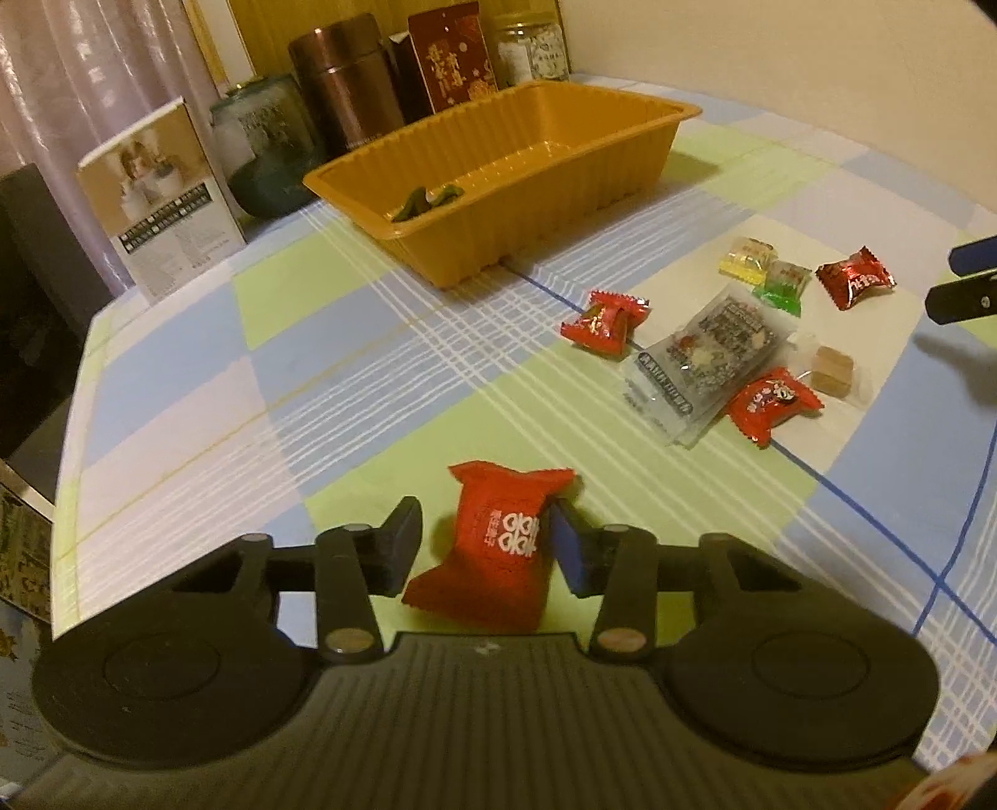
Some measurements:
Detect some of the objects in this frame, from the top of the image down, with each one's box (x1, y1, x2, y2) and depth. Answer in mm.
red paper packet: [408, 2, 498, 112], 458 mm
clear jar: [494, 12, 569, 87], 511 mm
brown metal canister: [289, 13, 405, 155], 410 mm
clear jar: [211, 75, 326, 219], 402 mm
orange plastic tray: [304, 82, 701, 288], 411 mm
yellow wrapped candy: [719, 237, 777, 286], 234 mm
green wrapped candy: [753, 259, 813, 317], 209 mm
clear plastic snack packet: [624, 284, 793, 446], 182 mm
clear plastic snack packet: [784, 332, 874, 409], 170 mm
brown wrapped candy: [808, 345, 854, 398], 169 mm

